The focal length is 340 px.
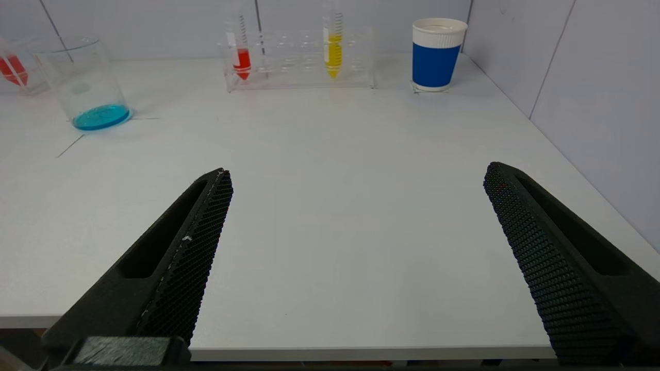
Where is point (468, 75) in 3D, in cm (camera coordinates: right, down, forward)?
(23.0, -19.3, 56.3)

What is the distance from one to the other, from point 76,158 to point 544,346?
495 mm

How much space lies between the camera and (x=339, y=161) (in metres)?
0.377

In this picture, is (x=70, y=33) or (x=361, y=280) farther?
(x=70, y=33)

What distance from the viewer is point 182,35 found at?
2.143ft

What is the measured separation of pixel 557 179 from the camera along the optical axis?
0.342 metres

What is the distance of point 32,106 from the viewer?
0.514 metres

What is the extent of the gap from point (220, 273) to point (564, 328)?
0.233m

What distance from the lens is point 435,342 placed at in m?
0.213

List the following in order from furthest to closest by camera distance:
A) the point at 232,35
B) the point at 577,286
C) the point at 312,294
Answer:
the point at 232,35 > the point at 312,294 > the point at 577,286

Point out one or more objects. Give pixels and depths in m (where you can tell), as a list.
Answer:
- yellow tube (334, 49): 0.509 m
- beaker (83, 85)
- red tube (241, 54): 0.517 m

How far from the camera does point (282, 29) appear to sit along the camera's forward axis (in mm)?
644

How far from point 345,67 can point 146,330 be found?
0.531 m

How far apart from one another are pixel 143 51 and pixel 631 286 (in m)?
0.809

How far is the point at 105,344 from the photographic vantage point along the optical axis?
0.198ft

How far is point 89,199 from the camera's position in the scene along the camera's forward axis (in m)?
0.335

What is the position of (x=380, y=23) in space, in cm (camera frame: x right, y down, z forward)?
(9.2, -31.6, 63.8)

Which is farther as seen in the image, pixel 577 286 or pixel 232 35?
pixel 232 35
